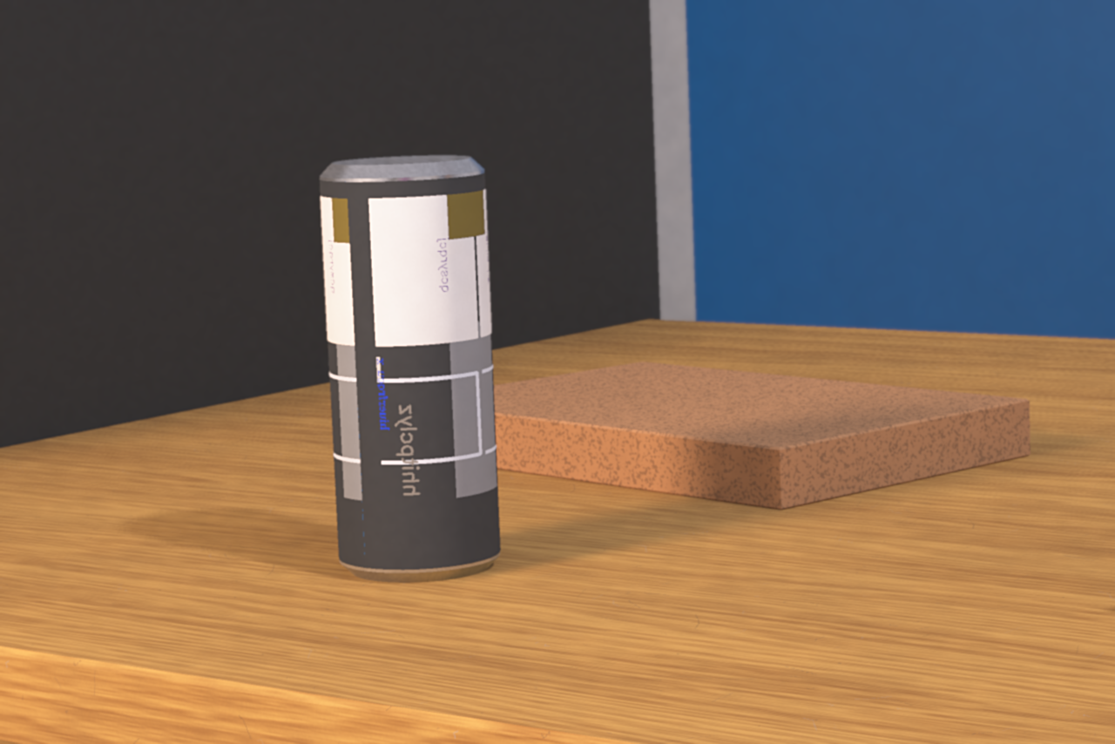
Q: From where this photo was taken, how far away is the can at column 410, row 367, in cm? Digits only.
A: 89
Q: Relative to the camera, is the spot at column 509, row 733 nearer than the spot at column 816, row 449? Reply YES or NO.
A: YES
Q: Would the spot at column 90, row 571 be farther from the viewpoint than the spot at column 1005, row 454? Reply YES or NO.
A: NO
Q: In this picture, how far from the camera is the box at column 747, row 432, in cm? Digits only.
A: 104
